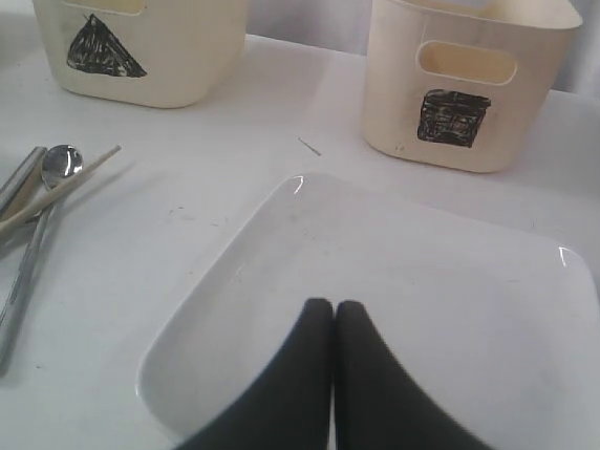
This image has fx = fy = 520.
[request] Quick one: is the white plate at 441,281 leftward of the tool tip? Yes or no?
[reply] no
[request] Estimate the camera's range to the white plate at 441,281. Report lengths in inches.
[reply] Somewhere near 14.6 in.
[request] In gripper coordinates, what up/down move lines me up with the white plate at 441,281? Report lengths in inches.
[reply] Move the gripper 4.5 in down.
